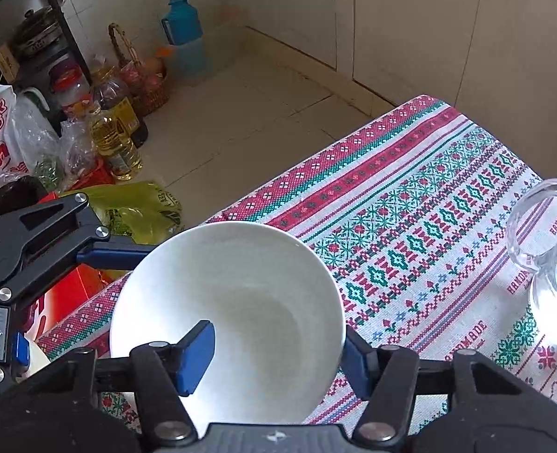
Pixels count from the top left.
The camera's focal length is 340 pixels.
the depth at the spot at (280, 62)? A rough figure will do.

about 52in

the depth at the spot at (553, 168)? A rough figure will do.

about 24in

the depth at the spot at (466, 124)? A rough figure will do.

about 11in

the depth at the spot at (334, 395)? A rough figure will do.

about 7in

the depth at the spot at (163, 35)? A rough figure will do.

about 51in

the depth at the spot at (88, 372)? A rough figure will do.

about 3in

